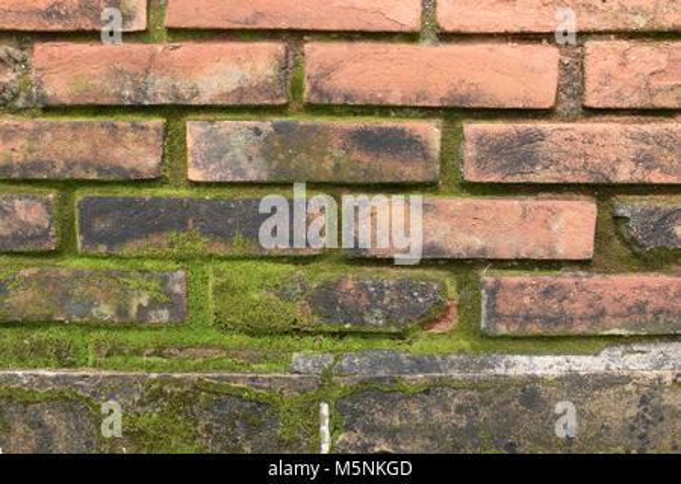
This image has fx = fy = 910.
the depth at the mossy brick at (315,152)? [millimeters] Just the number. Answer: 764
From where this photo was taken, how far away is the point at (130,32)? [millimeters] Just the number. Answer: 761
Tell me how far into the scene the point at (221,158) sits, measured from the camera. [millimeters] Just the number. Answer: 765
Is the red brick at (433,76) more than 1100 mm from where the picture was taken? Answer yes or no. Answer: No.
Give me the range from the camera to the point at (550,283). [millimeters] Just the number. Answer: 775
